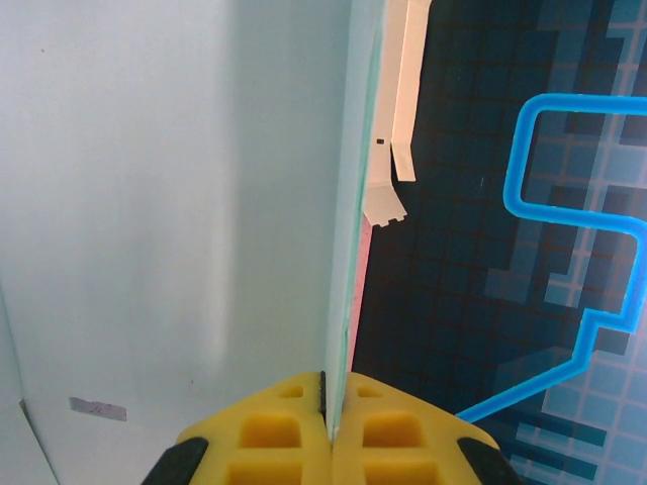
Distance of the spot at (432, 375) from camera < 1000 mm? Reply YES or NO.
Answer:
YES.
Answer this for the image: the spot at (503, 58) closer to the camera than the spot at (322, 412)? Reply YES or NO.
Answer:
NO.
Report the depth value at the spot at (608, 196). Give it in mm. Reply in plain English.
Answer:
It's 405 mm away.
Depth reading at the spot at (438, 201) (mm)? Reply in plain English.
Answer:
It's about 466 mm away.
